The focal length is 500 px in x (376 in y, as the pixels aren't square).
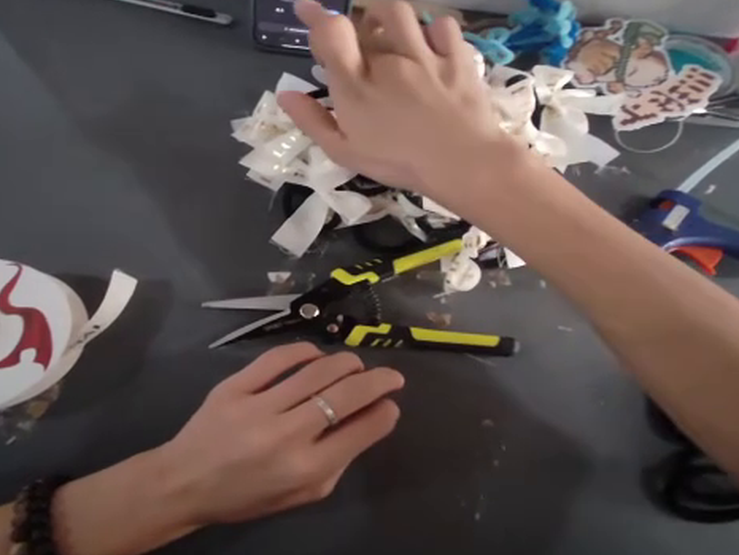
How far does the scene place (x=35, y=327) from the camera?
11.09 inches

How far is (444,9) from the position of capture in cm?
42.8

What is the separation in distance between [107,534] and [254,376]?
4.62 inches

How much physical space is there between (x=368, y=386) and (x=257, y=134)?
0.23 metres

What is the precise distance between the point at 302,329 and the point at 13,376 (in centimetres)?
16.6

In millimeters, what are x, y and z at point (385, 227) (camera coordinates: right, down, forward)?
(11, -49, 361)

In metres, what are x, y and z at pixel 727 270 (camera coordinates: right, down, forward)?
(0.263, -0.009, 0.393)

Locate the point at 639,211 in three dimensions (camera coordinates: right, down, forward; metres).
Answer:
(0.205, -0.069, 0.396)

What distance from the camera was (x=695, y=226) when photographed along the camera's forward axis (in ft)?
1.26

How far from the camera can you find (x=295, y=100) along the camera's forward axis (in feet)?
0.94

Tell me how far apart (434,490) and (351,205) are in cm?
23.6

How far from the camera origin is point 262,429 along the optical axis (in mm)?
238

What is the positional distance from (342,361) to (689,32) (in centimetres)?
48.0

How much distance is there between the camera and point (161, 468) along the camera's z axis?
26.4cm

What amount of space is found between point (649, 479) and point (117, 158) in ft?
1.50

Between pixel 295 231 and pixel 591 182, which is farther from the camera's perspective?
pixel 591 182

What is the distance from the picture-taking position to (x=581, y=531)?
1.088 feet

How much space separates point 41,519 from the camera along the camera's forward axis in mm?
247

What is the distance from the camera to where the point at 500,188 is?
0.790ft
